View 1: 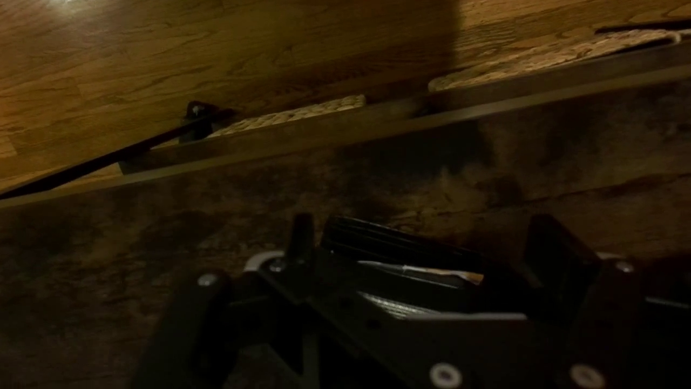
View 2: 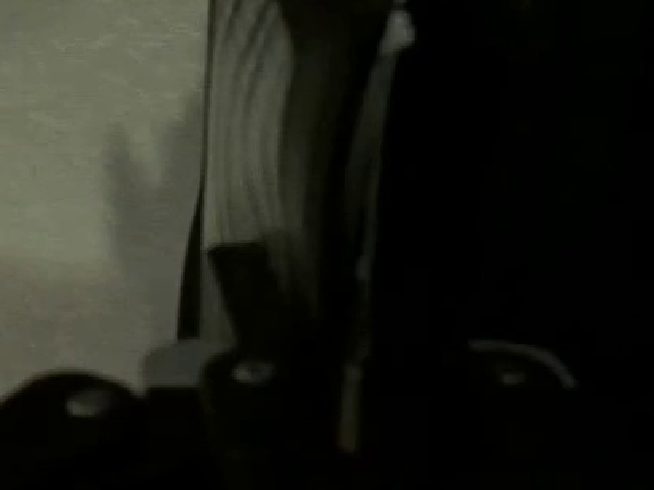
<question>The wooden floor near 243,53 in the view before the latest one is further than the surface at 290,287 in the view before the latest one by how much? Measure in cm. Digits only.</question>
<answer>91.8</answer>
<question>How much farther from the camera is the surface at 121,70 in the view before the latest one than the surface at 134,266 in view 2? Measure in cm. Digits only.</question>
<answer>65.6</answer>
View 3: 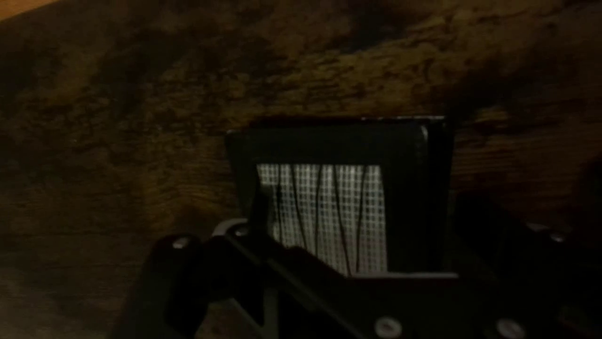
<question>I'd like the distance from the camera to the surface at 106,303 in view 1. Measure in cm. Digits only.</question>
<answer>25.1</answer>
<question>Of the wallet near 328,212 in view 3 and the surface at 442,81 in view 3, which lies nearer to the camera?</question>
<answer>surface at 442,81 in view 3</answer>
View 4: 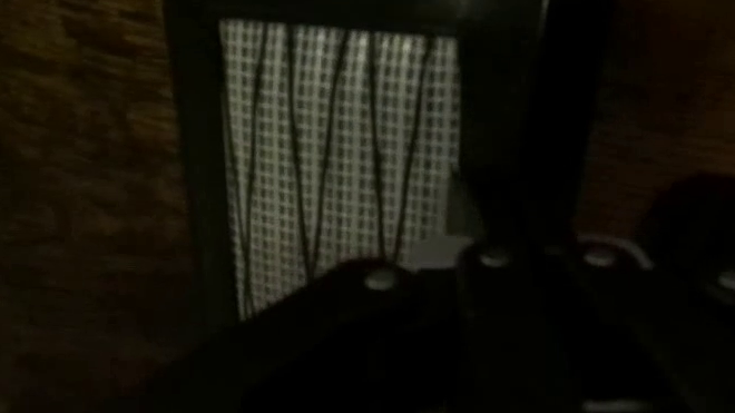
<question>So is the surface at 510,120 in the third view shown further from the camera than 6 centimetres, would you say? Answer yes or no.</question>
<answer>yes</answer>
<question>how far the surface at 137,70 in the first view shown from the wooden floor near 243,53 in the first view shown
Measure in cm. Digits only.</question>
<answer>29.2</answer>
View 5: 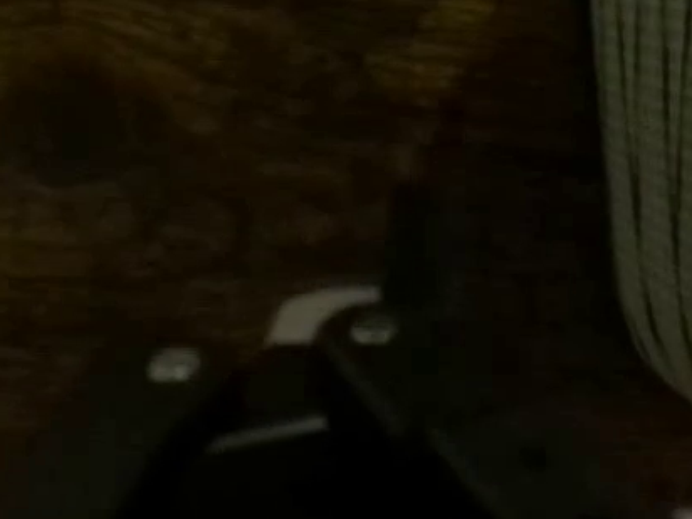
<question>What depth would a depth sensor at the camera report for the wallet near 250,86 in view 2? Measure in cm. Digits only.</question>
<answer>15.5</answer>
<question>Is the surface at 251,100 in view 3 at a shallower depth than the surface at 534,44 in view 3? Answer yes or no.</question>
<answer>no</answer>
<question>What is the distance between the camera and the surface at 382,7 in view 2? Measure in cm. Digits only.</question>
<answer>12.2</answer>
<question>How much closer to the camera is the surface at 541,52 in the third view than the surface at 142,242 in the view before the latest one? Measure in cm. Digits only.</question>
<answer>11.0</answer>
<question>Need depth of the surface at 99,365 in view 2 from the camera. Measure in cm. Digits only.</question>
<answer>36.1</answer>
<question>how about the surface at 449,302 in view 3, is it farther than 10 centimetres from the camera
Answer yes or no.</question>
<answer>no</answer>
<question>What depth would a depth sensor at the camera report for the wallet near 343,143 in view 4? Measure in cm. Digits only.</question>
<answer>17.3</answer>
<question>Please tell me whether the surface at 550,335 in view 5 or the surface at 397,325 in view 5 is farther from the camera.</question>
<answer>surface at 550,335 in view 5</answer>
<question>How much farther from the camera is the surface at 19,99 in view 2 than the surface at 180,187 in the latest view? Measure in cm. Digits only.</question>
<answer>21.8</answer>
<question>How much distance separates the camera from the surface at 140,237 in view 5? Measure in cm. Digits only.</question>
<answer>25.8</answer>
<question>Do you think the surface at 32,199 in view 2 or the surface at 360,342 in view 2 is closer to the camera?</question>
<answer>surface at 360,342 in view 2</answer>
